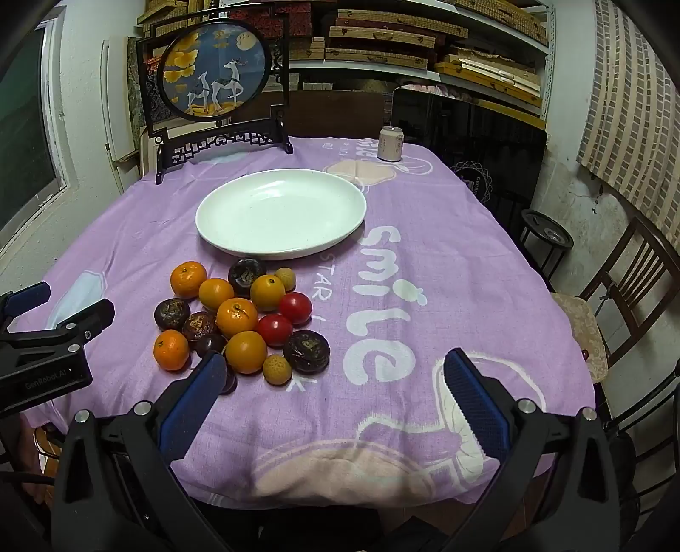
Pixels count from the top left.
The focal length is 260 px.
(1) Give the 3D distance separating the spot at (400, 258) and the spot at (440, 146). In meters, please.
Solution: 1.165 m
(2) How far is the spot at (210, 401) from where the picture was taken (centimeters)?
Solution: 8.7 cm
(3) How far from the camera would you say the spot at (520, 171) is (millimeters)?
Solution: 1172 mm
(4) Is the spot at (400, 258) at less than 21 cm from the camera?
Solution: No
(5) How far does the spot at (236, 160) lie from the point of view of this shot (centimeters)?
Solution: 61.8 cm
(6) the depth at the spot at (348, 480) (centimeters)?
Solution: 14.6 cm
